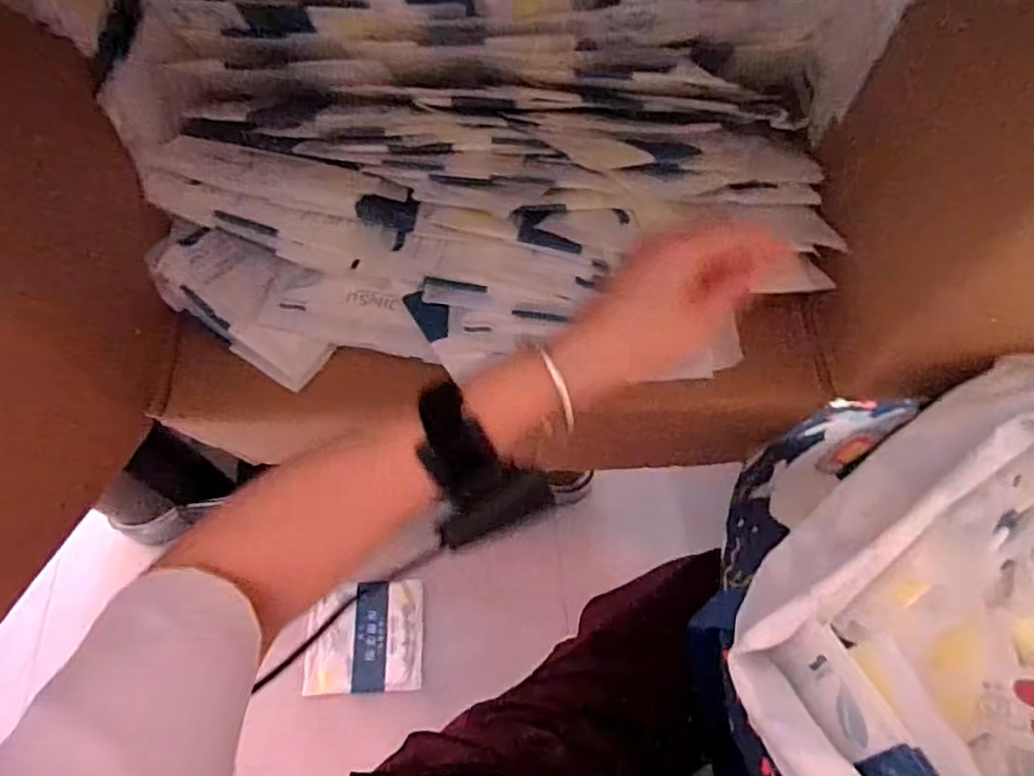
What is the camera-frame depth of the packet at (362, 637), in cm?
95.7
